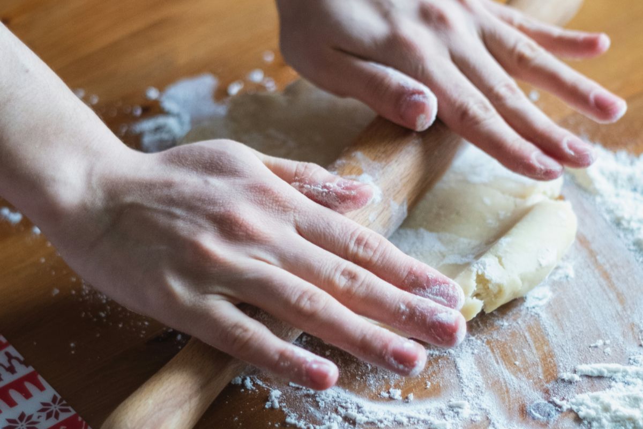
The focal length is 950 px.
Query: Tell me the distance from the viewpoint to the dough at [446, 219].
1: 78.0 cm
2: 25.3 cm
3: 44.4 cm
Result: 3: 44.4 cm
Query: Work out how far the point at [441, 130] is from the camera's viewpoint.
1: 44.4 cm
2: 174.4 cm
3: 110.6 cm
4: 70.1 cm
Result: 1: 44.4 cm
Query: What's the camera's distance to the point at [355, 298]?
1: 79.0 cm
2: 36.7 cm
3: 17.0 cm
Result: 2: 36.7 cm
Query: Compute the depth of the point at [633, 243] in camera coordinates.
1: 160.1 cm
2: 23.5 cm
3: 84.4 cm
4: 44.6 cm
Result: 4: 44.6 cm
Query: the camera and the point at [131, 185] less than 20 cm apart?
1: Yes
2: No
Result: 2: No
